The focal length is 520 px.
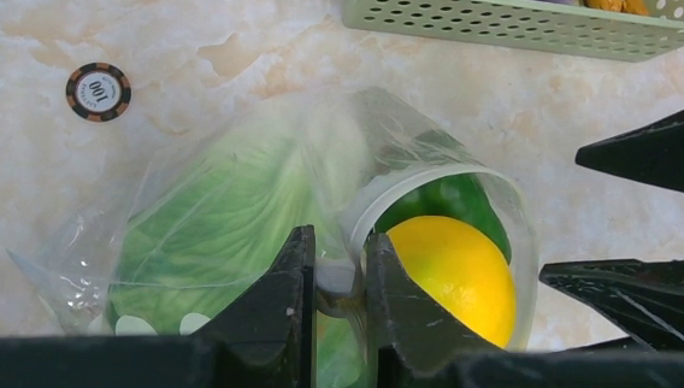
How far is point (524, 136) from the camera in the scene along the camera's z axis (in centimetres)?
41.0

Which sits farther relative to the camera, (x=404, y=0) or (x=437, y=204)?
(x=404, y=0)

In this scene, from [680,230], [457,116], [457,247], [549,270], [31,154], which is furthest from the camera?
[680,230]

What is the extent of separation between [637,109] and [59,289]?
18.14 inches

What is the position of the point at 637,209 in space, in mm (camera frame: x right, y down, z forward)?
(244, 12, 427)

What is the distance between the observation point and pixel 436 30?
38.2 centimetres

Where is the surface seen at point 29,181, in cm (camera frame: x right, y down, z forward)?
(-19.6, -0.8, 32.4)

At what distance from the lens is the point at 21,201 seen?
1.057 feet

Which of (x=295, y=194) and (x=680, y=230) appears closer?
(x=295, y=194)

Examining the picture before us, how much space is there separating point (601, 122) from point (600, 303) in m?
0.219

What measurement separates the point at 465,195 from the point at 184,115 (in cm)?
21.1

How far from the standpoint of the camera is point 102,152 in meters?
0.336

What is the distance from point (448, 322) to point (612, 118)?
0.414 m

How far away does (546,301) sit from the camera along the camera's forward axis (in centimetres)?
39.9

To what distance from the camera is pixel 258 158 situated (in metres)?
0.245

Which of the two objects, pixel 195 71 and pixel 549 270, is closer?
pixel 549 270

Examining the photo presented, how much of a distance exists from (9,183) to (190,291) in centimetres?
18.0

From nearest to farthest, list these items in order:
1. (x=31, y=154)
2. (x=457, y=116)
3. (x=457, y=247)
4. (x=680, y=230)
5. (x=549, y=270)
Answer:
(x=457, y=247) < (x=549, y=270) < (x=31, y=154) < (x=457, y=116) < (x=680, y=230)

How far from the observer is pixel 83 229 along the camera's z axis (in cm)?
32.8

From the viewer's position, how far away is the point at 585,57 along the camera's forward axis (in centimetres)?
43.2

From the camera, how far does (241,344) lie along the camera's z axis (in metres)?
0.072

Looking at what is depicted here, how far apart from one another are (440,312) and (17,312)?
1.037 feet

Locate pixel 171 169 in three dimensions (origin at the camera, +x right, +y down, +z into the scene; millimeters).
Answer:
(-112, -16, 341)
